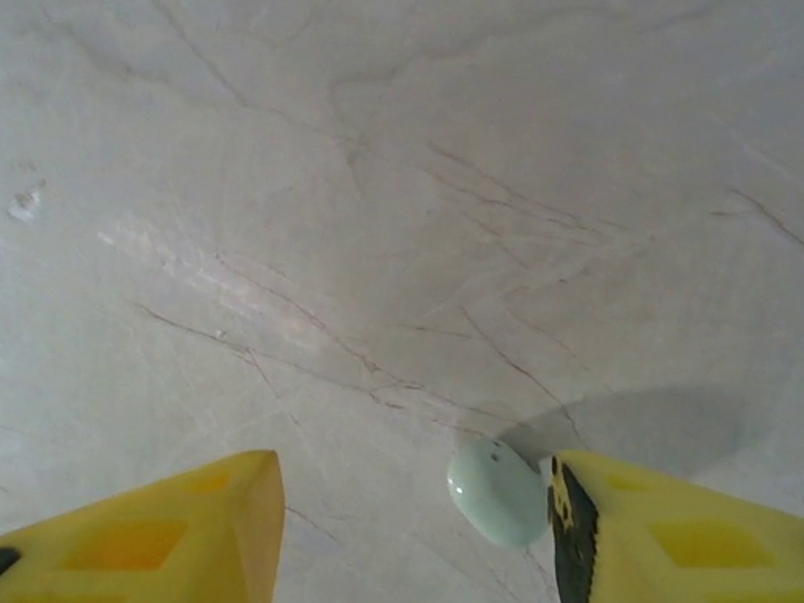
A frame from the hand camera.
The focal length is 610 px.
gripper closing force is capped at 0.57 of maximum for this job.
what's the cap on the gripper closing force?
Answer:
it's capped at 0.57 of maximum.
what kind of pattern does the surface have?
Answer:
it has a marble-like look with thin reddish-brown and grey veins running across it.
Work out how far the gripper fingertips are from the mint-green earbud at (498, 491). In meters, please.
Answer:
0.033 m
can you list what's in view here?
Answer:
there's a small glossy pale green rounded object, two yellow gripper fingers and a greyish veined surface.
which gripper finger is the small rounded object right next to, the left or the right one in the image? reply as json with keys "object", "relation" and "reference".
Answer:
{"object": "small rounded object", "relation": "next to", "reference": "right gripper finger"}
